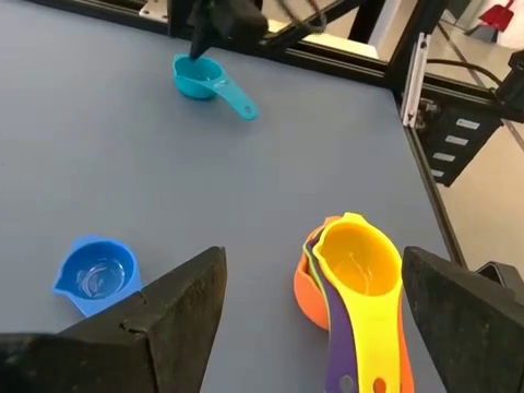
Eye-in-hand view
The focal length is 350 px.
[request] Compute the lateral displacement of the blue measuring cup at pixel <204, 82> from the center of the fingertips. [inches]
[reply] 4.4 inches to the left
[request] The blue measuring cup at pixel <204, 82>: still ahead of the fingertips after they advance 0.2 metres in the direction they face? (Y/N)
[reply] Y
